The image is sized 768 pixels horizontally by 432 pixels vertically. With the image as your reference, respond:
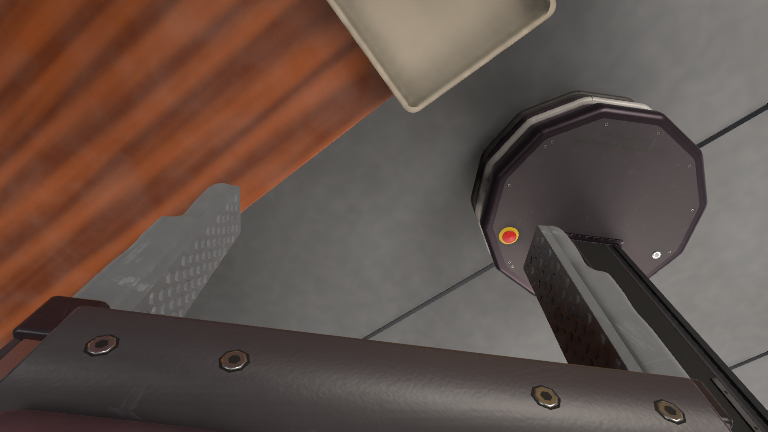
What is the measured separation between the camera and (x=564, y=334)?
128 mm

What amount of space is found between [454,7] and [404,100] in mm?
81

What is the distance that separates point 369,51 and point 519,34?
118 millimetres

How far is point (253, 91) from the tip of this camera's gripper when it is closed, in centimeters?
27.1

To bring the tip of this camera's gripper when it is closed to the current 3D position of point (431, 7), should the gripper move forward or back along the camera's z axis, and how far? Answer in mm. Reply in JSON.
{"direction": "forward", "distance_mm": 178}

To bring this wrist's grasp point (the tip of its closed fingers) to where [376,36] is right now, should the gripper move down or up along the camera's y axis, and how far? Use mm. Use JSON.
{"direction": "up", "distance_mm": 152}

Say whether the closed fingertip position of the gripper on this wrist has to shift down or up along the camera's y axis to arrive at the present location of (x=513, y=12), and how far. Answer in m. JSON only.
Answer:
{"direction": "up", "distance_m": 0.167}

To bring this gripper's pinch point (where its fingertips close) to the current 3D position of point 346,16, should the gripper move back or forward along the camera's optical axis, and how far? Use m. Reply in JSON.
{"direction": "forward", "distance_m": 0.172}

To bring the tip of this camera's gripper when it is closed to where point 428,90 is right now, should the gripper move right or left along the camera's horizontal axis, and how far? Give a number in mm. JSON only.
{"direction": "right", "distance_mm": 37}

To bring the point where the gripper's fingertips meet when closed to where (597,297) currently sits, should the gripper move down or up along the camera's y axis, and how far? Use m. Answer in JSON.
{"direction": "down", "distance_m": 0.018}

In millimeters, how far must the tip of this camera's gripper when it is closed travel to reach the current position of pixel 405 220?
1173

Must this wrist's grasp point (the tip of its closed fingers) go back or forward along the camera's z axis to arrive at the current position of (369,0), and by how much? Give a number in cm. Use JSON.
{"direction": "forward", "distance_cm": 17.7}

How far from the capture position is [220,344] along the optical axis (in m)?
0.071

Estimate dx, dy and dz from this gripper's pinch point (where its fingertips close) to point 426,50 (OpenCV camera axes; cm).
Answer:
(3.4, -14.2, 19.3)

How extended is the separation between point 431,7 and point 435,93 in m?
0.066

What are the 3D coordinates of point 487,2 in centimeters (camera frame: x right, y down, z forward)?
(8.2, -16.9, 33.9)

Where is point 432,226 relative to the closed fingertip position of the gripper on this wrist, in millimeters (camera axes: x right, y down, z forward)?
(150, 28, 1178)

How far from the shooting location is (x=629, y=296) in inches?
33.28

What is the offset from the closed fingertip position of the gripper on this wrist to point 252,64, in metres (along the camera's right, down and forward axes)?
(-0.114, -0.135, 0.206)

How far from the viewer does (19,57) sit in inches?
14.67
